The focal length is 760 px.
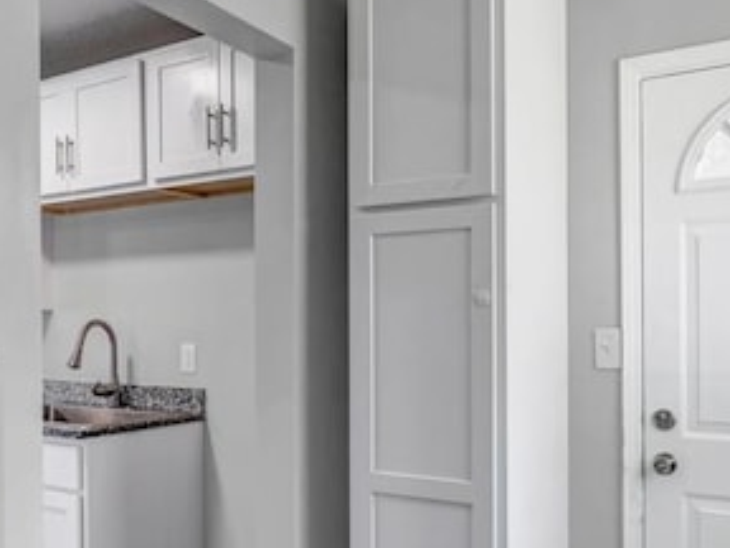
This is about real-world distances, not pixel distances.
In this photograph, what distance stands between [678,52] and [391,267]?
1.14 meters

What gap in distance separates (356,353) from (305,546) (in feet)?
2.03

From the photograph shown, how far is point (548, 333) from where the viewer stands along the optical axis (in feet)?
7.65

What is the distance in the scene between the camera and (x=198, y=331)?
3.29 m

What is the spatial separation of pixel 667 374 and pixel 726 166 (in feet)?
2.13

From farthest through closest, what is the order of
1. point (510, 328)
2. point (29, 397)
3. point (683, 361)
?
point (683, 361) → point (510, 328) → point (29, 397)

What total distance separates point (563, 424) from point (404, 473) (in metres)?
0.64

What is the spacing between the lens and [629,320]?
2420 millimetres

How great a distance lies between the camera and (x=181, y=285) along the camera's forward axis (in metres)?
3.36

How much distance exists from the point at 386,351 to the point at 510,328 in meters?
0.37

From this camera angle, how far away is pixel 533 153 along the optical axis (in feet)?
7.32

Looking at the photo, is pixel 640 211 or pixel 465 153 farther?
pixel 640 211

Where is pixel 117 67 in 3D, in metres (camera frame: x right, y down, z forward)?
(-1.01, -0.83, 3.16)

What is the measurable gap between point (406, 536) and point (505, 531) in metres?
0.29

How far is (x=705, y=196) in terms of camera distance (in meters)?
2.36

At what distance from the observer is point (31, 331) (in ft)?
4.89

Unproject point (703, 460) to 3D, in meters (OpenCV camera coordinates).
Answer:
(1.03, 0.58, 2.31)

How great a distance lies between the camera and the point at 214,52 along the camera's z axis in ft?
9.55

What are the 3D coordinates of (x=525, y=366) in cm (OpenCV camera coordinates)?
(45, 26, 212)

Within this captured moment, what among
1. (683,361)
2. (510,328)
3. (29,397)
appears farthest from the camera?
(683,361)

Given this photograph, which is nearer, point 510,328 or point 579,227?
point 510,328

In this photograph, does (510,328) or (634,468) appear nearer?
(510,328)

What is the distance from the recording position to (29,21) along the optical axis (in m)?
1.53
